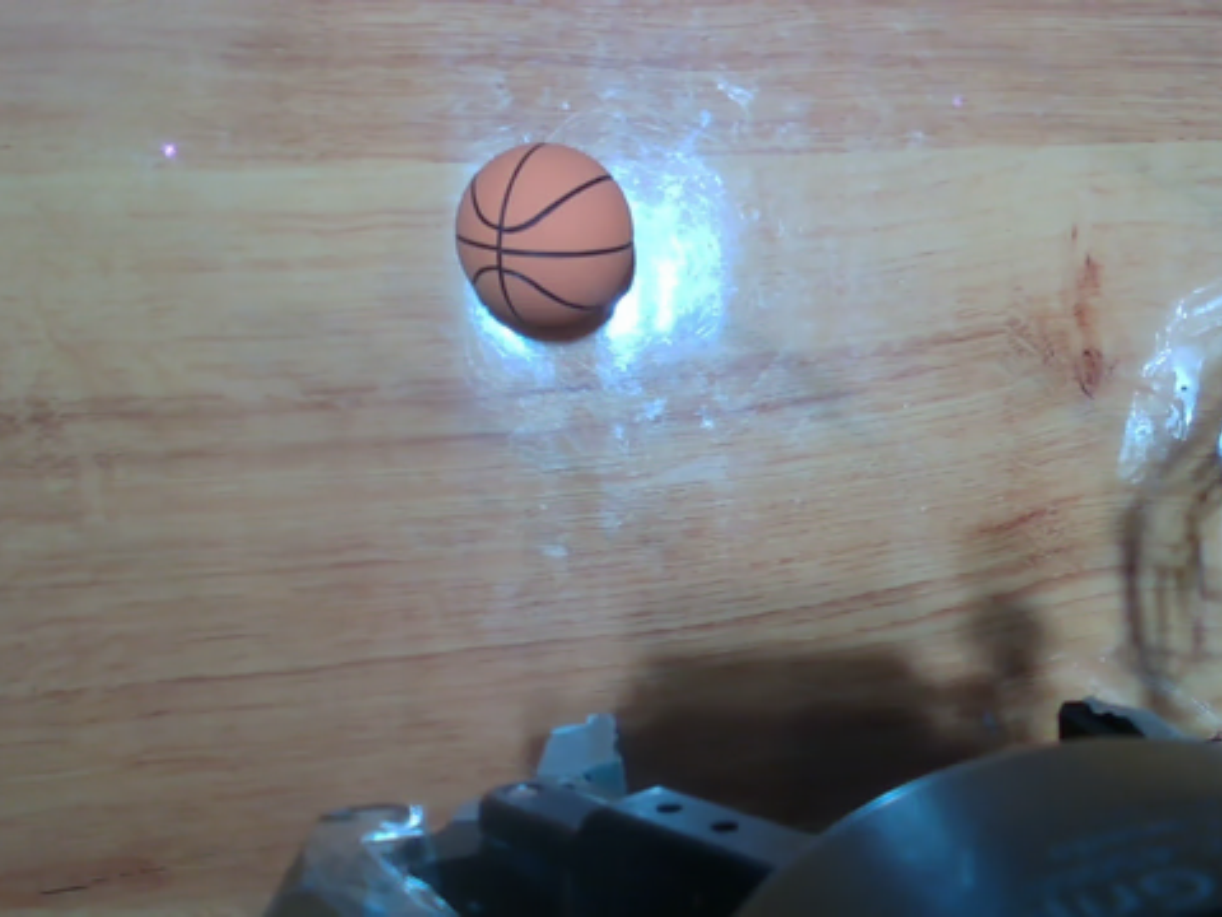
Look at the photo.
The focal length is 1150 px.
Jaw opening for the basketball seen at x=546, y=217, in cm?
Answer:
5.7cm
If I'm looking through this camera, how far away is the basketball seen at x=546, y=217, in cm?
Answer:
36.5cm
